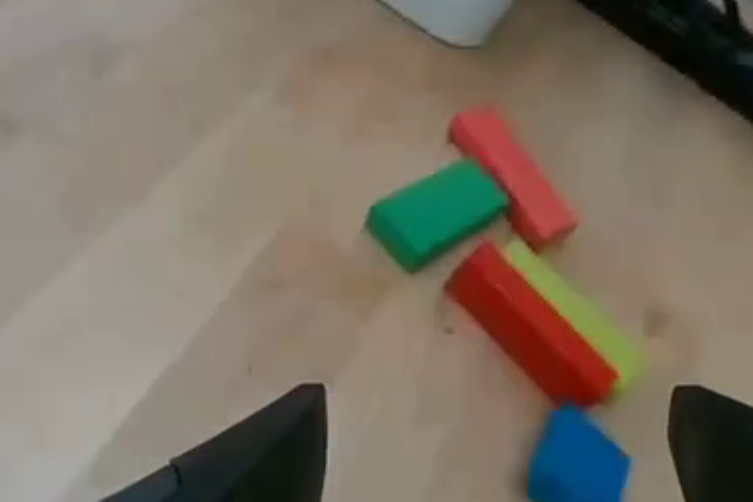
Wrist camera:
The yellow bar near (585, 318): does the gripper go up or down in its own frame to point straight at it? It's down in the gripper's frame.
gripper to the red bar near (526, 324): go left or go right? Pretty sure it's right.
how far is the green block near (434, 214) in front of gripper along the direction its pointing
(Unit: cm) About 17 centimetres along the axis.
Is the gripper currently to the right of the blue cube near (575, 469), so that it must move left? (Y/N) N
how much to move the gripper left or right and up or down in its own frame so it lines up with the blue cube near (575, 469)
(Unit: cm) Move 4 centimetres to the right and 7 centimetres down.
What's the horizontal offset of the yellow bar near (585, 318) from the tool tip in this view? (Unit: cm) Just about 5 centimetres to the right.
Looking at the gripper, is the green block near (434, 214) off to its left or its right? The answer is left.
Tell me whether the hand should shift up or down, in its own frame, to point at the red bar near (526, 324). To aim directly at the red bar near (526, 324), the end effector must shift, in its own frame, down.
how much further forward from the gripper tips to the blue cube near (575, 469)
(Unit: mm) 99 millimetres along the approach axis.
